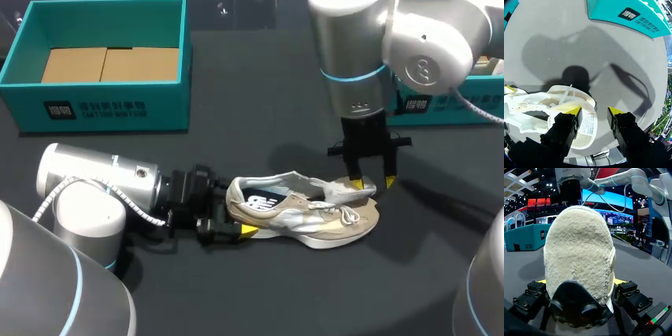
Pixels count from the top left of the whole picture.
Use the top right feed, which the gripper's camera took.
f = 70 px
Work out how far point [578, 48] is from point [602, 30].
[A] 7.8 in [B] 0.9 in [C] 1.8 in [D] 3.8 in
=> D
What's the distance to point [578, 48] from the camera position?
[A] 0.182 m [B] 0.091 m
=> A
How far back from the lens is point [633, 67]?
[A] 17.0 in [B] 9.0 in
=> B
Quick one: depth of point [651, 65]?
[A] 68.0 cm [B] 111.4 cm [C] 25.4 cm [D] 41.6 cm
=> C
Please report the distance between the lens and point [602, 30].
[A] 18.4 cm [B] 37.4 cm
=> A
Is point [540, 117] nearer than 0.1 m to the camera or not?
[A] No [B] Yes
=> A
